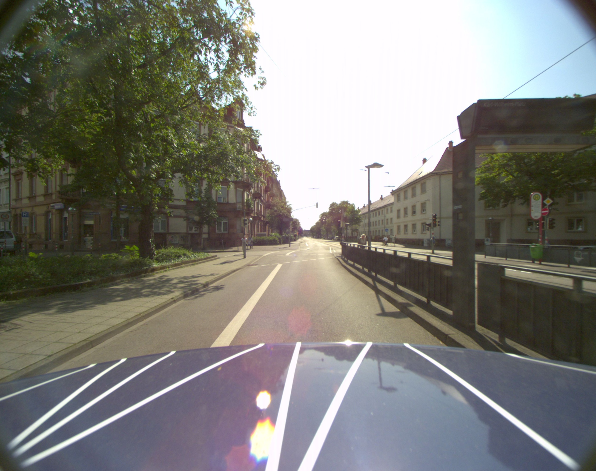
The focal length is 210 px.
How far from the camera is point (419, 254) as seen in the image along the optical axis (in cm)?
1750

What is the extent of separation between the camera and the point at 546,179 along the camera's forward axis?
65.0 ft

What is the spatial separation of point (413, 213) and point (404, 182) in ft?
28.1

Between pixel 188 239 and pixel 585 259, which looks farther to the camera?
pixel 188 239

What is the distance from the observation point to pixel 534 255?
10549 millimetres

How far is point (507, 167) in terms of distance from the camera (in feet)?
75.3

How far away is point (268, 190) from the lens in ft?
148

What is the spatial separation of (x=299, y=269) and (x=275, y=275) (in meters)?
1.61

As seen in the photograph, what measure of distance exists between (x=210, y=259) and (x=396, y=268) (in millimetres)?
10965

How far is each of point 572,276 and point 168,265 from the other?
16.0m

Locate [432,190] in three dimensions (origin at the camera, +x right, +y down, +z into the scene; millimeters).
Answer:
(18666, -6610, 29307)

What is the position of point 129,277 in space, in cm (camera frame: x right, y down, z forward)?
(-563, 131, 695)

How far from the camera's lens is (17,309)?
14.4 feet

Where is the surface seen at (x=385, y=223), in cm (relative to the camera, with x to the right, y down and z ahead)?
(2503, -420, 6089)

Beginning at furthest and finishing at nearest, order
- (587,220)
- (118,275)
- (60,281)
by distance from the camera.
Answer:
1. (587,220)
2. (118,275)
3. (60,281)

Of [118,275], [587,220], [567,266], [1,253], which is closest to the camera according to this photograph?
[118,275]

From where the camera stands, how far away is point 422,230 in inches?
1259

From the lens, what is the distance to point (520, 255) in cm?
1164

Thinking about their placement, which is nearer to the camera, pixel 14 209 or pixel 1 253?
pixel 1 253

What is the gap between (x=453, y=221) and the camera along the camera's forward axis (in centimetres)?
309

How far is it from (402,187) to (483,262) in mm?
28677

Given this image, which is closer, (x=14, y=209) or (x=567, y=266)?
(x=567, y=266)

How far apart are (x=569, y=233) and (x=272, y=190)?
4733 centimetres
